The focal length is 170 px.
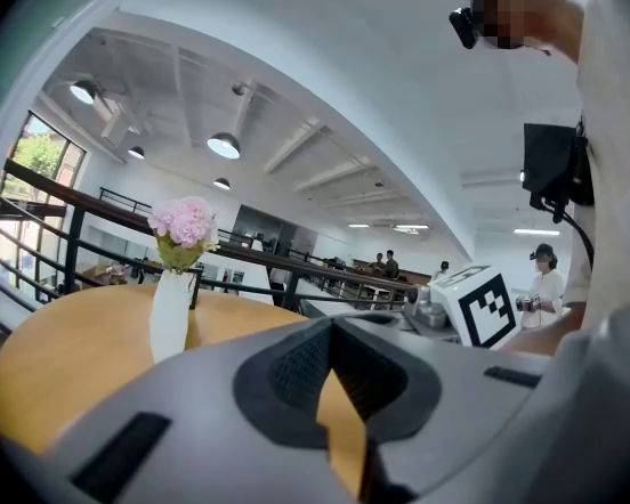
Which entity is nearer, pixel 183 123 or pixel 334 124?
pixel 334 124

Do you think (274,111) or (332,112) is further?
(274,111)

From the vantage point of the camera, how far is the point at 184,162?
4430 mm

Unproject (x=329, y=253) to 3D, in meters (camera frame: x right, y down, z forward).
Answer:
(0.518, 0.067, 6.265)

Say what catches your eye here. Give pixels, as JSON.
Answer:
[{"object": "flowers", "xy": [183, 220]}]

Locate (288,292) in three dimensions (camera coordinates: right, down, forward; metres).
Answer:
(-0.172, 0.261, 1.097)

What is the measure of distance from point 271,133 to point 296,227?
3632mm

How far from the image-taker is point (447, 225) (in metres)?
2.309

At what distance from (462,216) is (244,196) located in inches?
250.36

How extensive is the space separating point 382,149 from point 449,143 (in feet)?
7.260

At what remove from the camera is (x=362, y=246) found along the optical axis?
6592 mm

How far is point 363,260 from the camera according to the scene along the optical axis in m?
6.408

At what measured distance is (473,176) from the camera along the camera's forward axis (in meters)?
2.614

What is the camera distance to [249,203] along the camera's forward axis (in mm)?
5715

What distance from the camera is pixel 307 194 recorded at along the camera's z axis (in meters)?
6.423

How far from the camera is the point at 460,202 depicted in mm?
2779

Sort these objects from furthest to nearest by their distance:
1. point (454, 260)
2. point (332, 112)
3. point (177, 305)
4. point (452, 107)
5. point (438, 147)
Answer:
point (454, 260)
point (438, 147)
point (452, 107)
point (332, 112)
point (177, 305)

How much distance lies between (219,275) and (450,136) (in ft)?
24.333
